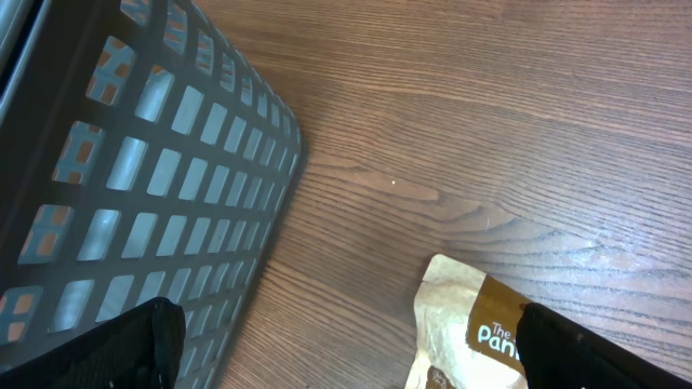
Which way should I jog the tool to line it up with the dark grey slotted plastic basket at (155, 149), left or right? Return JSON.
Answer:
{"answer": "left"}
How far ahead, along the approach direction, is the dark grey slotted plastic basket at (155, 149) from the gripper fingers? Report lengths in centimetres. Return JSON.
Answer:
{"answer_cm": 9.7}
